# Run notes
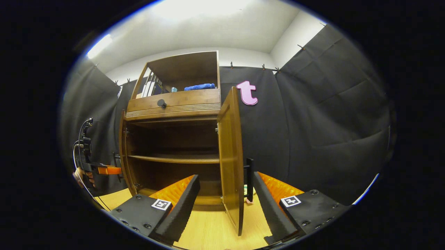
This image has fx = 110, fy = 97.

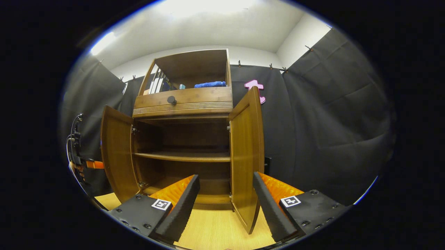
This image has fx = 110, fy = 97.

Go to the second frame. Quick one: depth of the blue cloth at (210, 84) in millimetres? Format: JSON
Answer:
{"estimate_mm": 570}
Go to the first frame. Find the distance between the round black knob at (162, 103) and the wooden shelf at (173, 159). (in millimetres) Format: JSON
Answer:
{"estimate_mm": 324}
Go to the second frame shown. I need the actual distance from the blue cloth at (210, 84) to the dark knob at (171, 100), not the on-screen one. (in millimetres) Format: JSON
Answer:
{"estimate_mm": 232}
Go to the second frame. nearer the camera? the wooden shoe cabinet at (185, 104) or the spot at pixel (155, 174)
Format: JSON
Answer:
{"estimate": "wooden shoe cabinet at (185, 104)"}
